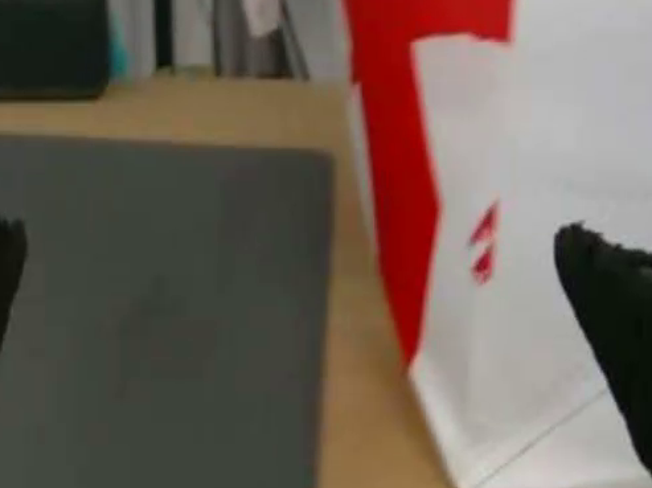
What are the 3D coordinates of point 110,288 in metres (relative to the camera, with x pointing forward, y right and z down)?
(0.317, -0.110, 0.017)

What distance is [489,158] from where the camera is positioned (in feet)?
0.701

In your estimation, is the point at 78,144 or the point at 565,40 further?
the point at 78,144

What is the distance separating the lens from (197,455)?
22.3 cm

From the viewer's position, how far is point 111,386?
0.252 meters

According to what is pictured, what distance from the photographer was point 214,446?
22.8 centimetres

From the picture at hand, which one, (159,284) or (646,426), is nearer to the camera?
(646,426)

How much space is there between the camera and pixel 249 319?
0.303m

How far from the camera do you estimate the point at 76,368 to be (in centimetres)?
26.1

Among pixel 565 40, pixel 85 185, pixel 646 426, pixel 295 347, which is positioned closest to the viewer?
pixel 646 426

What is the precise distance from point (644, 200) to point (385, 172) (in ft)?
0.267

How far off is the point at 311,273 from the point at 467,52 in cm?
15.5

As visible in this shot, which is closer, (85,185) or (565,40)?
(565,40)

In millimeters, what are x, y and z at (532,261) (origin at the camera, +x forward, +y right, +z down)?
(214, 64, 4)

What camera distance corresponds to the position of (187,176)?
464 millimetres

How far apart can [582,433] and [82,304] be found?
21.8 cm

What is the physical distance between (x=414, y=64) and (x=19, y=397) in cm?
17.7

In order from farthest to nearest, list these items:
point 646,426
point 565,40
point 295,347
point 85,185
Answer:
1. point 85,185
2. point 295,347
3. point 565,40
4. point 646,426

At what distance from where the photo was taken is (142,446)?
0.225m

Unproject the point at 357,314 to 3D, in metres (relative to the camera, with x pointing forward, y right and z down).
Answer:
(0.312, 0.014, 0.025)

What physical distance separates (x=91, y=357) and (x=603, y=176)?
200mm

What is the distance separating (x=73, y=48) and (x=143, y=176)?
29.7 centimetres

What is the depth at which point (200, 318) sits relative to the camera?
11.80 inches
